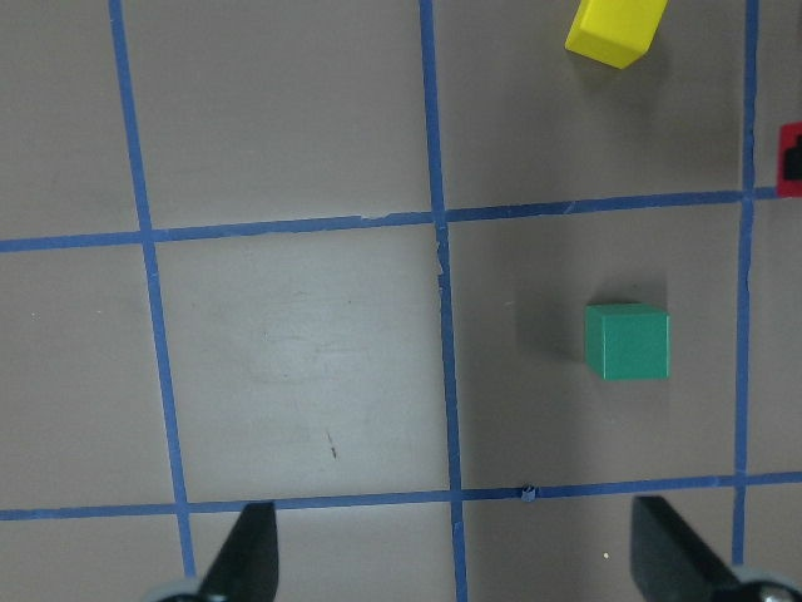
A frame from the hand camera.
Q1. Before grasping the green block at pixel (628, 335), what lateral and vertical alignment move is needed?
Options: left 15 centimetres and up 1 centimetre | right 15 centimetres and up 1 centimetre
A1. right 15 centimetres and up 1 centimetre

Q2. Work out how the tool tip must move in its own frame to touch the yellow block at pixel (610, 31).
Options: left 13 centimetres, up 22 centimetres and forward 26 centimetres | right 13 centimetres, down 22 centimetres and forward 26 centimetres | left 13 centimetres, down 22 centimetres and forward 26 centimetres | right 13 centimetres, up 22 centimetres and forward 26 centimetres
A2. right 13 centimetres, up 22 centimetres and forward 26 centimetres

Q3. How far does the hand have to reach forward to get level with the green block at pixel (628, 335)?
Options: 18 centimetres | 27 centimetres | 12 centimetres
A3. 27 centimetres

